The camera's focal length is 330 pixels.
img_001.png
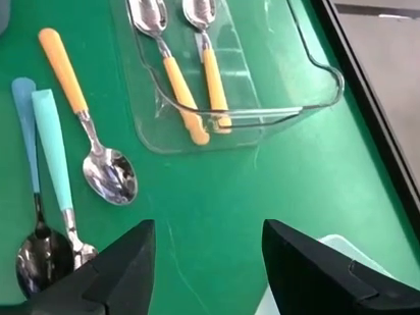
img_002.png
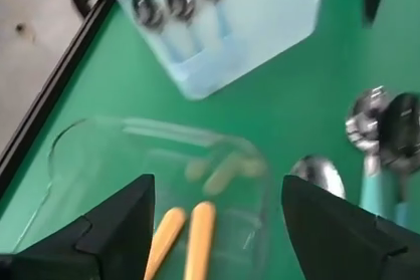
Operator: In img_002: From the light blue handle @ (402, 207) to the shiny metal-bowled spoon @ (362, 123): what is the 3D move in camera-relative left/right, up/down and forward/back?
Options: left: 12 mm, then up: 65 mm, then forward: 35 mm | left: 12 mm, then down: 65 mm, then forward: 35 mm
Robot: left: 12 mm, then up: 65 mm, then forward: 35 mm
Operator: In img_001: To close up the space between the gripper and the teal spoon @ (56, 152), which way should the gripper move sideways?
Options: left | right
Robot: left
